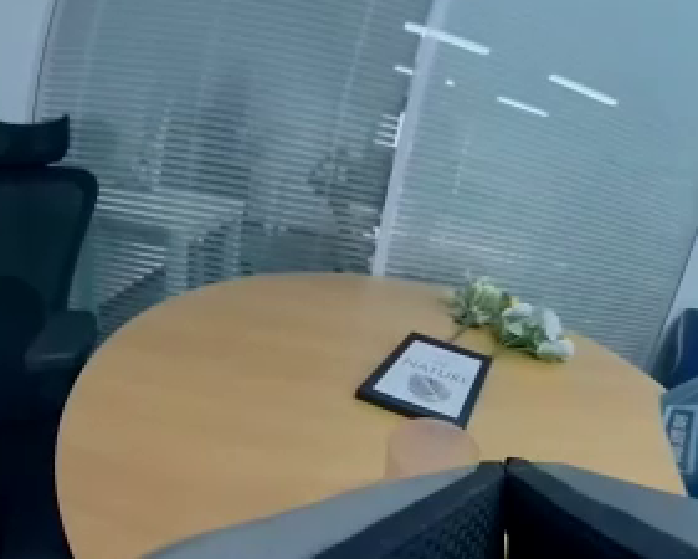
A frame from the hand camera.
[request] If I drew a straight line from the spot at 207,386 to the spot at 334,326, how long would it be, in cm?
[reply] 26.6
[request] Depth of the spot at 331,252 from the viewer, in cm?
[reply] 105.6
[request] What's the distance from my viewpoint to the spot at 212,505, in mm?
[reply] 322
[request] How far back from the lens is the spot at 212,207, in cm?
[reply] 104.5
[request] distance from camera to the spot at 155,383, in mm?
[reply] 474
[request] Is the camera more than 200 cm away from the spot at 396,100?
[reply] no
